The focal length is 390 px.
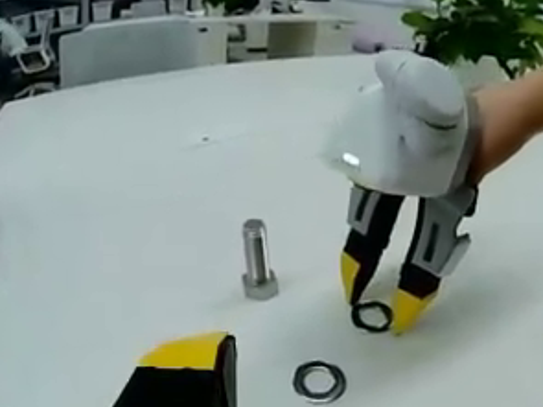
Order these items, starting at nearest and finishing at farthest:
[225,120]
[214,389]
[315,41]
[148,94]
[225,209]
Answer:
1. [214,389]
2. [225,209]
3. [225,120]
4. [148,94]
5. [315,41]

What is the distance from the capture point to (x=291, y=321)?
301 mm

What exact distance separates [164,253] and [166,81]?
0.743 m

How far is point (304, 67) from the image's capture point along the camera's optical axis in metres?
1.167

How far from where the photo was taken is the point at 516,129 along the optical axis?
7.86 inches

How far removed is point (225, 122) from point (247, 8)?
3054mm

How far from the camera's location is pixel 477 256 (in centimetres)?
35.0

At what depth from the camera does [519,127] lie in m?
0.199

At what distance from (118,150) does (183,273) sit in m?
0.339

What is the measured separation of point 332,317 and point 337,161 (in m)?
0.154

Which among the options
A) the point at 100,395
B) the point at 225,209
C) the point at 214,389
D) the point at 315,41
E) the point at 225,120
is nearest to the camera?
the point at 214,389

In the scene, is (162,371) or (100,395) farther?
(100,395)

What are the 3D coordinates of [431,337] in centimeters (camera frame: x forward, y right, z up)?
(27.1, 11.8, -10.7)

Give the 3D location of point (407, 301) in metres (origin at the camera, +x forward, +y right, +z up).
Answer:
(0.255, 0.092, -0.070)

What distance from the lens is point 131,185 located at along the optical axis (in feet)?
1.645

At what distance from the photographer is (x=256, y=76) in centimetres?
104.0

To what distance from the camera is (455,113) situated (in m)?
0.159

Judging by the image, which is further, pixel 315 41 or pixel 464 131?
pixel 315 41

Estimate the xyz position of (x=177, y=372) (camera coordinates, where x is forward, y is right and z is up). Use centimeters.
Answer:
(9.6, -2.8, -4.5)

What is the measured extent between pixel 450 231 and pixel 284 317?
14.9 centimetres

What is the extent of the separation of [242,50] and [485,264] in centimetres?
345.5

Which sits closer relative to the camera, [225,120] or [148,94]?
[225,120]

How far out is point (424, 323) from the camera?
285mm
